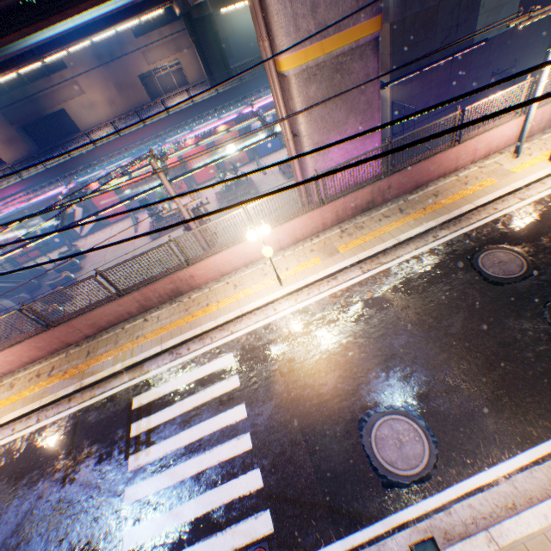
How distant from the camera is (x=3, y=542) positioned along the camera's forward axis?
21.1ft

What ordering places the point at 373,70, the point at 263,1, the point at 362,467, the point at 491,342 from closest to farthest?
the point at 362,467 < the point at 491,342 < the point at 263,1 < the point at 373,70

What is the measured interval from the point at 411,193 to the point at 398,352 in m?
6.33

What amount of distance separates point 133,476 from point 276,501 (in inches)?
142

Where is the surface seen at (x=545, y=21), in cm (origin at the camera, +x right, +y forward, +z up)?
(1855, 1894, 1743)

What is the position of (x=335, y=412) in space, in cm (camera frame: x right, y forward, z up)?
(136, 625, -311)

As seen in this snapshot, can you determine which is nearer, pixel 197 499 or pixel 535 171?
pixel 197 499

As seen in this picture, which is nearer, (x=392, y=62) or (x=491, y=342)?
(x=491, y=342)

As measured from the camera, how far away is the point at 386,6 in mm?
15852

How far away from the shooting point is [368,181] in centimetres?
974

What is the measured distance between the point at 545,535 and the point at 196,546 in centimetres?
589

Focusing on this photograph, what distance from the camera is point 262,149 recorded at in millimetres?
30203

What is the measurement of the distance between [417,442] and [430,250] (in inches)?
215

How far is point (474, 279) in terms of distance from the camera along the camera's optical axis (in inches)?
293

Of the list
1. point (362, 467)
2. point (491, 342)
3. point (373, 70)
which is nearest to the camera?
point (362, 467)

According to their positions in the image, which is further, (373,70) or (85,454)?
(373,70)

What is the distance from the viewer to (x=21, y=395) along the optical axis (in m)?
9.08

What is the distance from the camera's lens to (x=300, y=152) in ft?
33.9

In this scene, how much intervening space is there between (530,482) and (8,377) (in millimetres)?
14805

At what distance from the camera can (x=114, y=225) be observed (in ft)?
99.5

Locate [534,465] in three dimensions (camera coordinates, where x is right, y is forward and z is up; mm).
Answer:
(4497, 4789, -3300)

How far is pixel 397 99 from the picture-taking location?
19.2 metres

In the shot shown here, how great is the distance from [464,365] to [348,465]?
3340 millimetres
